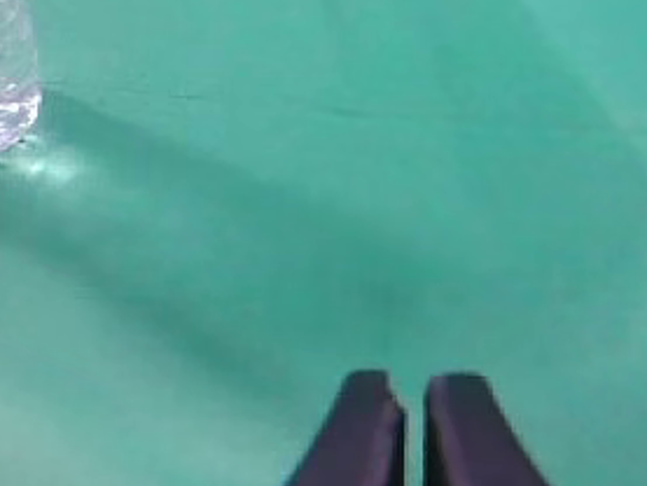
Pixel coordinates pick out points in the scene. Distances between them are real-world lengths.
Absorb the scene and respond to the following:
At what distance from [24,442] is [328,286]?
0.088 metres

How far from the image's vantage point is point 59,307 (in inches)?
12.65

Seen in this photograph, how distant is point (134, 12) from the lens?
42.9cm

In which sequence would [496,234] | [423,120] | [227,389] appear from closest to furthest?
[227,389]
[496,234]
[423,120]

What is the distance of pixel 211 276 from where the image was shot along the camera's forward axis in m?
0.329

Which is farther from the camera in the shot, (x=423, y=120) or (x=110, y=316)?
(x=423, y=120)

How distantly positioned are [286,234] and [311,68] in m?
0.085

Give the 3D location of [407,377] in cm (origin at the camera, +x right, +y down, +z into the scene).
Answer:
(2.2, 3.5, 30.2)

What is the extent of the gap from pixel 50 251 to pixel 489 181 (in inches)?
5.23

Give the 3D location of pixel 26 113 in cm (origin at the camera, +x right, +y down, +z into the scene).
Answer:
(-9.3, -4.1, 36.8)

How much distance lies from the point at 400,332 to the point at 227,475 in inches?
2.40

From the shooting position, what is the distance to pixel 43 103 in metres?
0.388

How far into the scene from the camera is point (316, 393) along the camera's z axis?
298 millimetres

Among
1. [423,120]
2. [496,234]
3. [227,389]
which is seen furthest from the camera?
[423,120]

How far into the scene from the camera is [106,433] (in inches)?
11.47

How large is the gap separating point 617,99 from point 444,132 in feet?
0.213

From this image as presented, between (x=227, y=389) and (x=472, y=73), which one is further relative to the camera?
(x=472, y=73)

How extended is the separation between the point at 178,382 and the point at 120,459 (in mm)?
25

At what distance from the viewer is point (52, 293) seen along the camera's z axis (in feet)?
1.066

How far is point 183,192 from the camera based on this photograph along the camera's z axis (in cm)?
35.5

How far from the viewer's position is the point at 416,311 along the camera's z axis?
31.8 centimetres

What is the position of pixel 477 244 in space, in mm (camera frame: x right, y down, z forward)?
(45, 0, 337)

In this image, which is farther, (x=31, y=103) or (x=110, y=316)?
(x=31, y=103)
